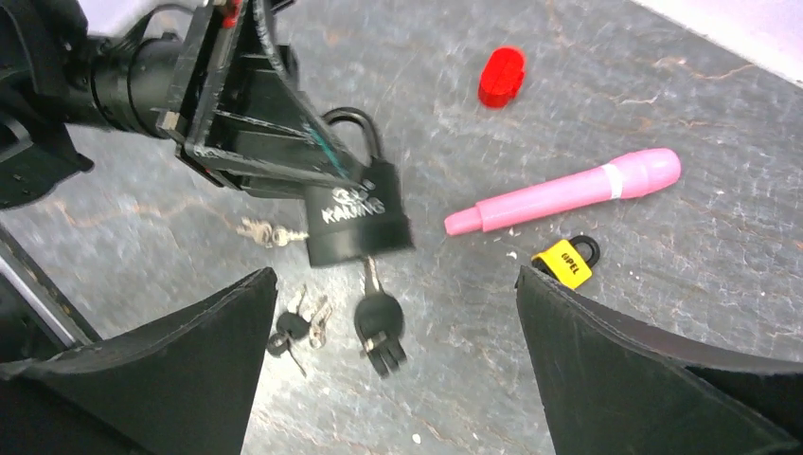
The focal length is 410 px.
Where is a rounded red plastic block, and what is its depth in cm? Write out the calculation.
Pixel: (503, 73)
Endpoints: (489, 106), (515, 47)
Span in pixels = √((515 − 489)² + (106 − 47)²) = 64 px
Physical span ≈ 7.0 cm
Depth = focal length × physical span / span in pixels = 410 × 7.0 / 64 = 44.8 cm
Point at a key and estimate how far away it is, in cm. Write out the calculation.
Pixel: (377, 313)
Endpoints: (354, 318), (402, 316)
Span in pixels = √((402 − 354)² + (318 − 316)²) = 48 px
Physical span ≈ 2.6 cm
Depth = focal length × physical span / span in pixels = 410 × 2.6 / 48 = 22.2 cm
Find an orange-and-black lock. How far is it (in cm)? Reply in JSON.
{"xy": [562, 263], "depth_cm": 39.1}
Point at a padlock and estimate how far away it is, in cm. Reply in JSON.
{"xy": [358, 223], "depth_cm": 21.2}
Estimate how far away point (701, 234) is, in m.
0.415
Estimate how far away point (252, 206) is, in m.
0.466
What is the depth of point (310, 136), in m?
0.217
